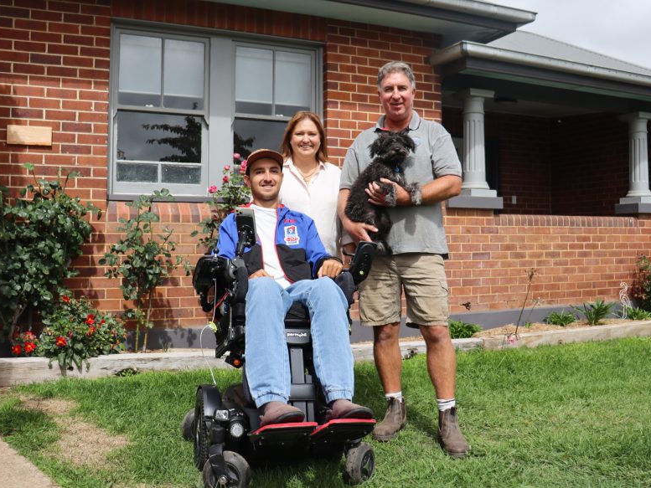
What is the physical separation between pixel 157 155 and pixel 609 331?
5.34 m

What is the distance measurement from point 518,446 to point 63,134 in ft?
15.1

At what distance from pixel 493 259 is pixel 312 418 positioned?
5177 mm

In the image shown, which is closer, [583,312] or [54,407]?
[54,407]

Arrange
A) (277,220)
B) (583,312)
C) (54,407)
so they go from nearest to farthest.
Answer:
1. (277,220)
2. (54,407)
3. (583,312)

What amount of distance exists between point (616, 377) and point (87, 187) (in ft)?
15.8

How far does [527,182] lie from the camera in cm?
1108

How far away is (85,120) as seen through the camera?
19.0 feet

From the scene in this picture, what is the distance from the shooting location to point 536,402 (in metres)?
4.33

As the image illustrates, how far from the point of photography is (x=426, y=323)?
11.8 ft

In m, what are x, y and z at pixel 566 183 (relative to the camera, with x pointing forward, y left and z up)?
(11.06, -4.22, 1.05)

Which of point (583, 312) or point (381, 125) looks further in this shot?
point (583, 312)

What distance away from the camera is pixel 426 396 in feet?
14.5

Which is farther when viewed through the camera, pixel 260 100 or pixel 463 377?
pixel 260 100

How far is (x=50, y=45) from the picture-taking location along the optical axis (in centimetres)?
571

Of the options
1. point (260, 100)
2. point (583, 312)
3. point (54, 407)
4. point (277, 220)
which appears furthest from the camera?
point (583, 312)

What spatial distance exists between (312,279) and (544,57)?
5.49 metres

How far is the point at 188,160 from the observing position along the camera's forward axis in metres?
6.36

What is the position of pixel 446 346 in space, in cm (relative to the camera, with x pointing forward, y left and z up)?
(357, -69, -58)

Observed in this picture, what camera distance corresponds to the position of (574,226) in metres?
8.23

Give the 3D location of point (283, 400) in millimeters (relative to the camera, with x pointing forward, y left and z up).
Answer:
(2682, 177, -663)

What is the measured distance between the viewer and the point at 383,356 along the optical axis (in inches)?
146

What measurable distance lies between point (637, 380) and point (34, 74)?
5691 mm
